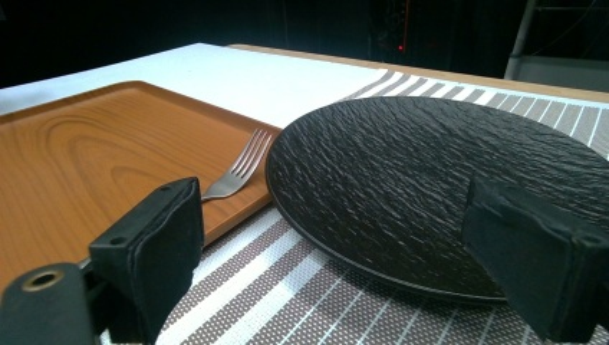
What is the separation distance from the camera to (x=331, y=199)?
18.5 centimetres

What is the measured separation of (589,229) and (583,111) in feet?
1.081

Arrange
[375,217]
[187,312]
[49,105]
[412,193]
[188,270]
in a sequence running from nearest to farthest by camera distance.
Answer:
[188,270], [187,312], [375,217], [412,193], [49,105]

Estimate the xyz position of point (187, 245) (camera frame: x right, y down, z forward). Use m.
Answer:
(-0.030, 0.019, 0.081)

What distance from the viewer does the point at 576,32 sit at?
129.6 cm

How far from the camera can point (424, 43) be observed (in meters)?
1.749

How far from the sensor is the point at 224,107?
1.229 ft

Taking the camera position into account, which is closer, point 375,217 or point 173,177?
point 375,217

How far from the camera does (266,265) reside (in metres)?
0.171

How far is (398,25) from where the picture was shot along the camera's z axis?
1765 mm

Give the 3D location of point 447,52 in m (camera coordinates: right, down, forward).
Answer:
(0.767, -0.641, 1.660)

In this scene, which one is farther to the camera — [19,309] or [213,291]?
[213,291]

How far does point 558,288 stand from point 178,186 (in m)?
0.091

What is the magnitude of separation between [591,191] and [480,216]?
0.152 metres

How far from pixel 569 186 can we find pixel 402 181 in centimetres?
9.7

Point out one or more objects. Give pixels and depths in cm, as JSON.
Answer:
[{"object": "plate", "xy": [402, 173], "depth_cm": 21.4}]

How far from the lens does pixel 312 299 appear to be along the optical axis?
0.496 ft

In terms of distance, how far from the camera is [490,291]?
123 mm
